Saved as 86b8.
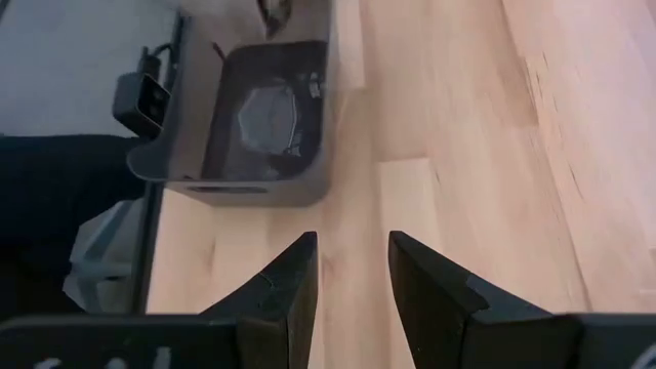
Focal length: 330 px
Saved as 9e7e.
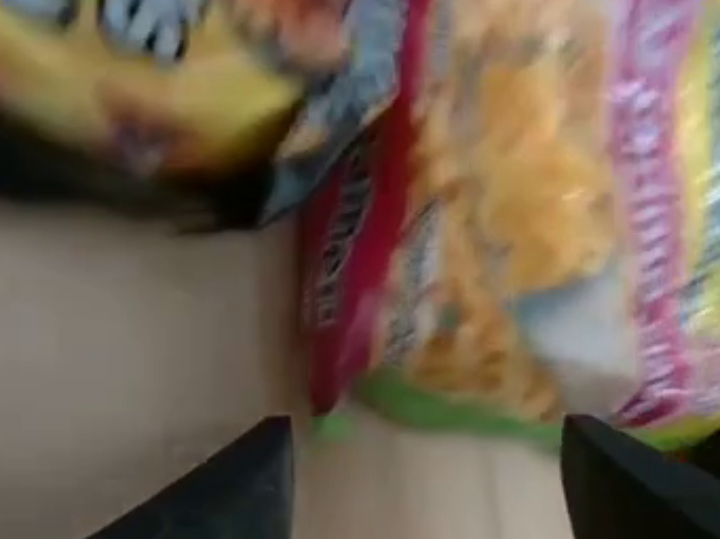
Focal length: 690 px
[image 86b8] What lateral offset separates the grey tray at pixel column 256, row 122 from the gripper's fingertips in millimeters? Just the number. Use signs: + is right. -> -76
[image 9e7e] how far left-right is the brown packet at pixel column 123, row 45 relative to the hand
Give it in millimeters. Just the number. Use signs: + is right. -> -41
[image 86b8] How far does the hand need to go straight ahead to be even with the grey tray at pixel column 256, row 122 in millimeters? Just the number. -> 224
